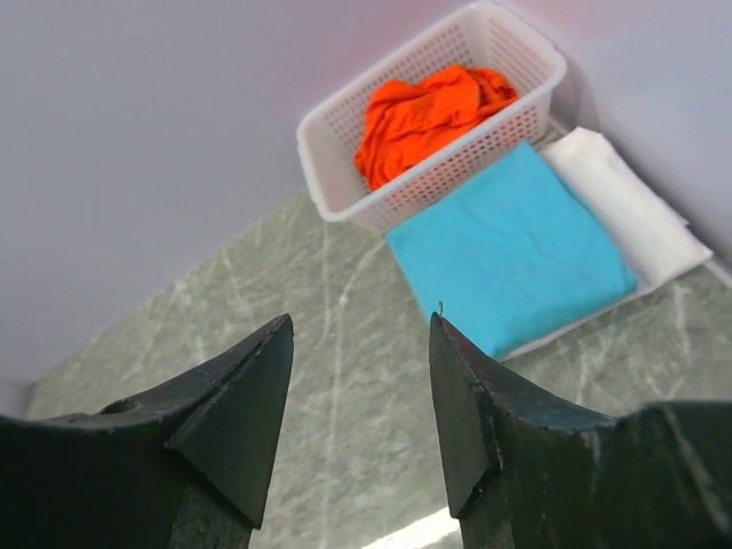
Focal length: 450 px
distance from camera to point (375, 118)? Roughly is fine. It's about 0.71 m away.
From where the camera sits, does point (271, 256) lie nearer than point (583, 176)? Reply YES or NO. NO
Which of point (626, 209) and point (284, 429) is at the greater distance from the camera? Point (284, 429) is more distant.
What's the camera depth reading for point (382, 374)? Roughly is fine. That's 0.55 m.
